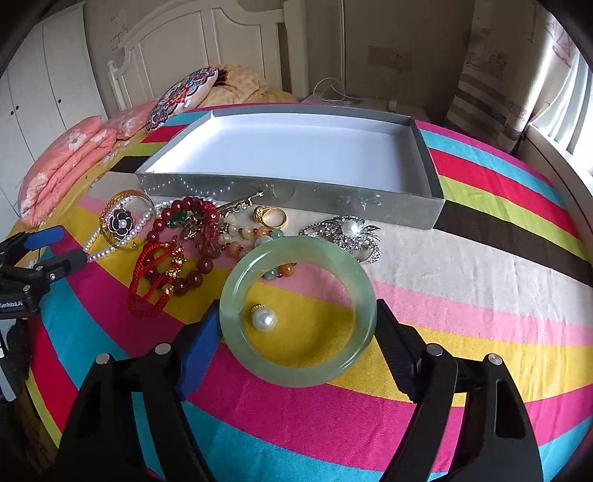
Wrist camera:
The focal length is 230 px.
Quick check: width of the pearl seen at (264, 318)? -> about 0.014 metres
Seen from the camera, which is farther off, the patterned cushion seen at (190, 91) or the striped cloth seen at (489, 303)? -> the patterned cushion
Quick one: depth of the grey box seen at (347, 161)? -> about 0.220 metres
